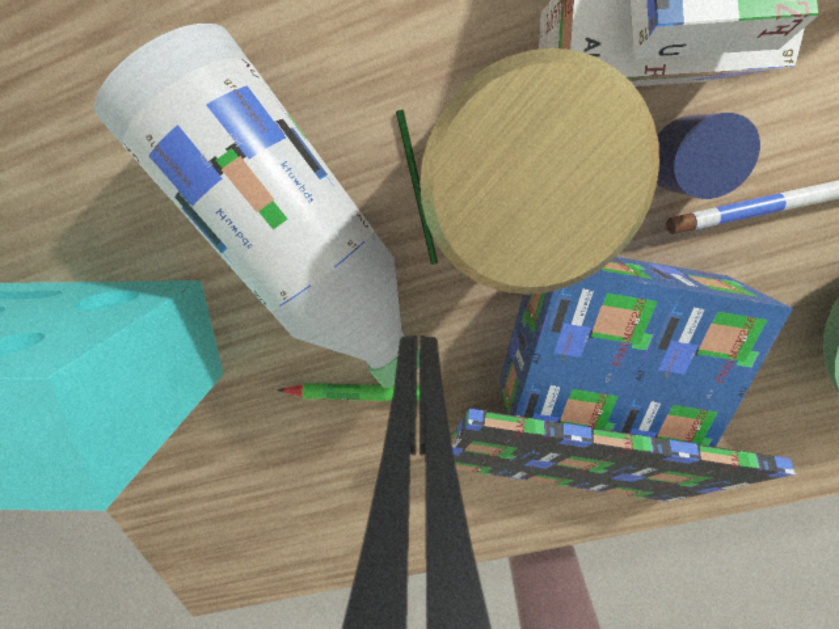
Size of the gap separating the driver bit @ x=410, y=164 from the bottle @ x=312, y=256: 2.5 centimetres
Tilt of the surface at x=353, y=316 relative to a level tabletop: 34 degrees
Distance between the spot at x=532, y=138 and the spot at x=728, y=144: 13.6 centimetres
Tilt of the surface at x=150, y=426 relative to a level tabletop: 90 degrees
